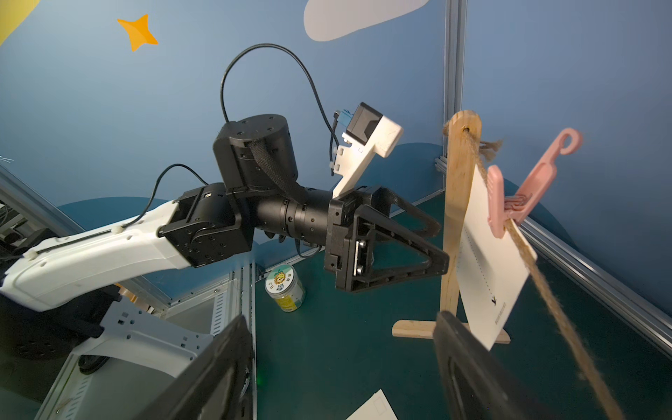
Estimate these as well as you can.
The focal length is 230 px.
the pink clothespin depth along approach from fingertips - 7.8cm.
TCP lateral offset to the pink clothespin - Right by 12.0cm.
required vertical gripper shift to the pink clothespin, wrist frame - Up by 1.0cm.
